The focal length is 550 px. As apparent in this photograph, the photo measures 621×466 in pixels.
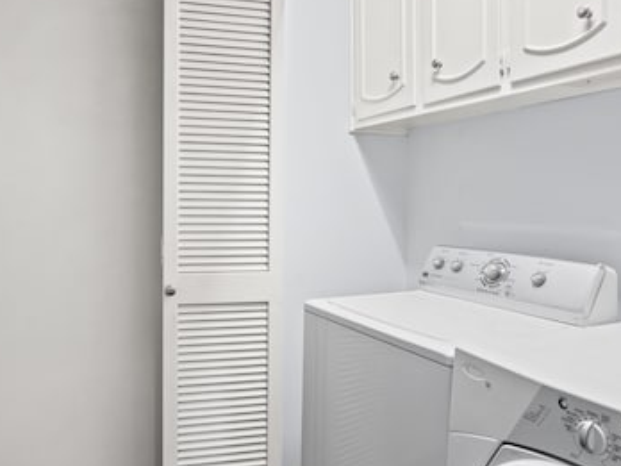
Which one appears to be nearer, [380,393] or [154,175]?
[380,393]

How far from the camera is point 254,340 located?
76.7 inches

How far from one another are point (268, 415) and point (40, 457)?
0.76 metres

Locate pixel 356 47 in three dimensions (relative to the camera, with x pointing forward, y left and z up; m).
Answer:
(2.10, -0.17, 0.71)

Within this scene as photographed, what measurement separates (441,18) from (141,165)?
110 centimetres

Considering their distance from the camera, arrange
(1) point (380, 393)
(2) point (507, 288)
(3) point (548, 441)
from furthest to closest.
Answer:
(2) point (507, 288) > (1) point (380, 393) > (3) point (548, 441)

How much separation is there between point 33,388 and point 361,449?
3.53ft

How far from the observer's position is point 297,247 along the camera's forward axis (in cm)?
221

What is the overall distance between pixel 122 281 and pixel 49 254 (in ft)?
0.84

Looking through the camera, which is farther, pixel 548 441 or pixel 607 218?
pixel 607 218

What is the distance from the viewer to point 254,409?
1952mm

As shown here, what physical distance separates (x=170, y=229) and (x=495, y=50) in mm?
1116

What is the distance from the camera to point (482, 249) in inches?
78.2

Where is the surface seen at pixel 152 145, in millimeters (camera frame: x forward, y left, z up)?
(1926, 563, 312)

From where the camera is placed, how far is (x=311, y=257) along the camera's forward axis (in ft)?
7.35

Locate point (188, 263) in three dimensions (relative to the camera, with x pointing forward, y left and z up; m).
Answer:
(1.84, 0.41, -0.10)

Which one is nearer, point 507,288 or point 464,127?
point 507,288

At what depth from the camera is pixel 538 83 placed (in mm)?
1391

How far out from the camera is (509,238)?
6.16 feet

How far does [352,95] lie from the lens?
216 centimetres

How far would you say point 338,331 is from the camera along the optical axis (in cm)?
164

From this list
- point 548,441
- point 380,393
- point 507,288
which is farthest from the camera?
point 507,288

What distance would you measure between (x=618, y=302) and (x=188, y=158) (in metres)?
1.35
